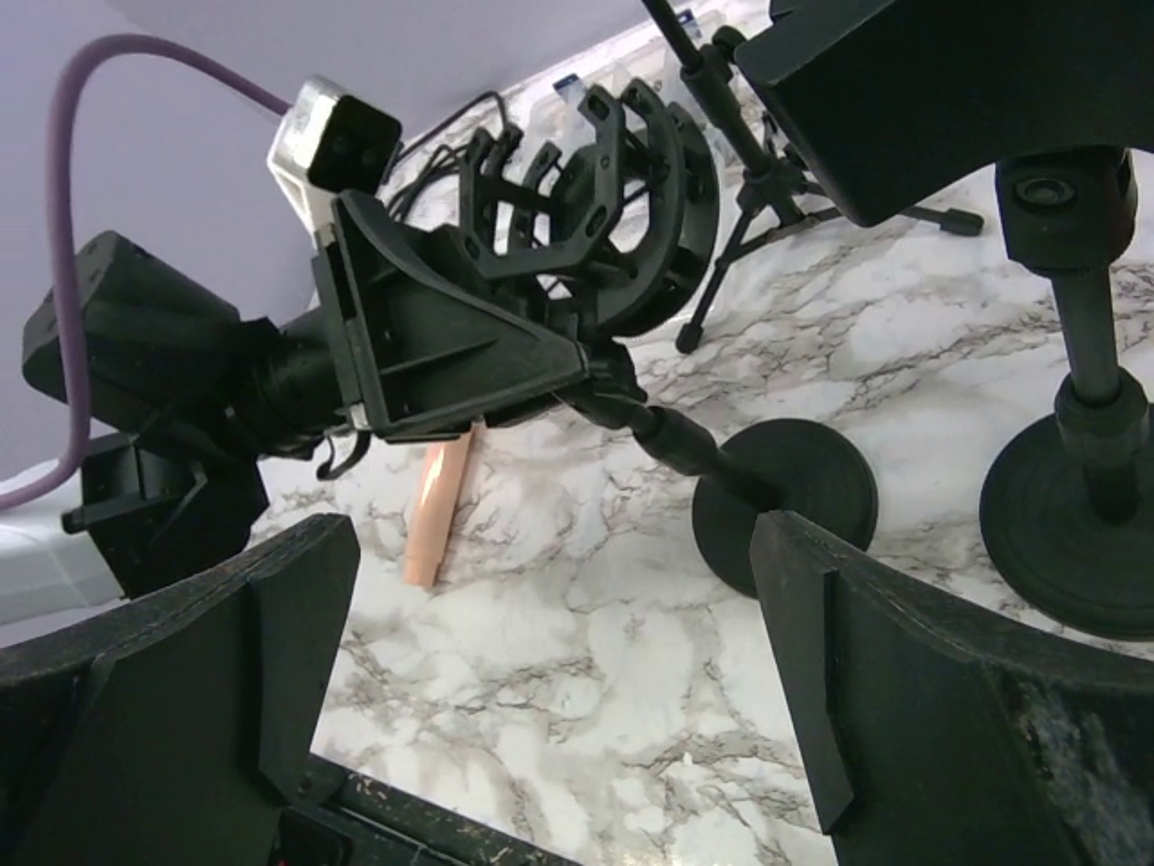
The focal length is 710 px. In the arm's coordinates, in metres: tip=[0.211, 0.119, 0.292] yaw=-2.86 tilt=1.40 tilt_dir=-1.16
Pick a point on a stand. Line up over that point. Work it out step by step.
Stand: at (1068, 515)
Where the gripper would land: (905, 688)
Error right in the picture ≈ 0.090 m
Error up in the picture ≈ 0.064 m
Picture right, in the arm's axes = (cos(yaw), sin(yaw)) = (cos(-2.86), sin(-2.86)) = (-0.961, -0.278)
Picture up, in the arm's axes = (-sin(yaw), cos(yaw)) = (0.278, -0.961)
Move = error right × picture right + error up × picture up = 0.090 × (-0.961, -0.278) + 0.064 × (0.278, -0.961) = (-0.069, -0.087) m
Goal = tip + move = (0.211, 0.119) + (-0.069, -0.087) = (0.142, 0.032) m
Length of the move = √((-0.069)² + (-0.087)²) = 0.111 m
Lined up already (within 0.02 m)? 0.111 ≥ 0.02, so no
